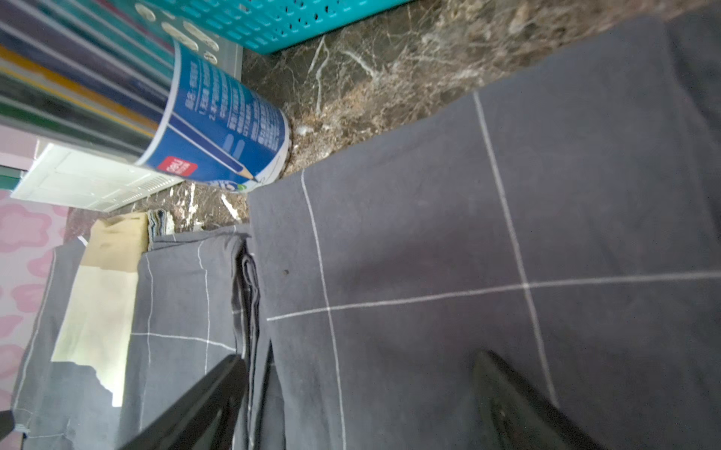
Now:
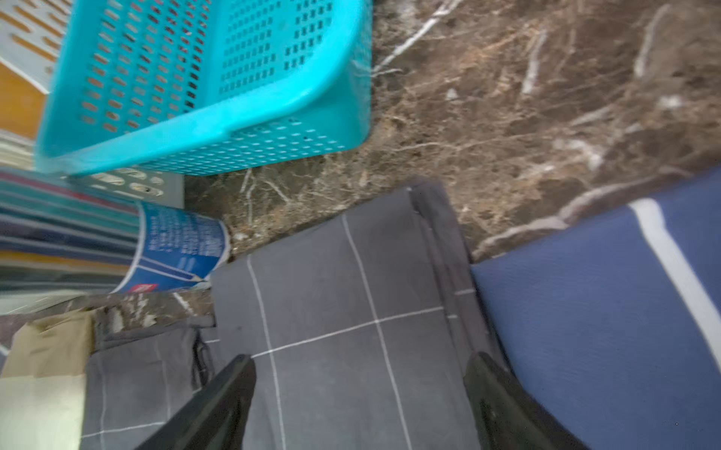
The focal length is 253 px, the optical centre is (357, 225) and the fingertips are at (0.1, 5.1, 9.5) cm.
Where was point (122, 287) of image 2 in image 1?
[151, 153]
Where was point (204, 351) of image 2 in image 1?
[248, 265]
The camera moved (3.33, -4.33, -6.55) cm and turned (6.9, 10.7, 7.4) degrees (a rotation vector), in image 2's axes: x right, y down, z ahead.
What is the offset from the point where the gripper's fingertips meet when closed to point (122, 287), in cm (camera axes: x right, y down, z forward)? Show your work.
In image 1: (151, 153)
Lens distortion: small, but non-square pixels can throw off triangulation
Depth ≈ 17.1 cm
Right of the camera ≈ -15.9 cm
Down from the camera ≈ 3.9 cm
From the fingertips = (right, down, depth) - fingertips = (-15.9, 3.9, 17.1) - (0.1, 5.1, 9.5) = (-16.0, -1.2, 7.6) cm
Between the fingers? no
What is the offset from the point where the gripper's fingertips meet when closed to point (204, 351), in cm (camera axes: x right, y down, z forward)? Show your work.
In image 1: (248, 265)
Lens distortion: small, but non-square pixels can throw off triangulation
Depth ≈ 20.6 cm
Right of the camera ≈ -12.5 cm
Down from the camera ≈ 9.6 cm
From the fingertips = (right, down, depth) - fingertips = (-12.5, 9.6, 20.6) - (0.1, 5.1, 9.5) = (-12.6, 4.5, 11.1) cm
Between the fingers? no
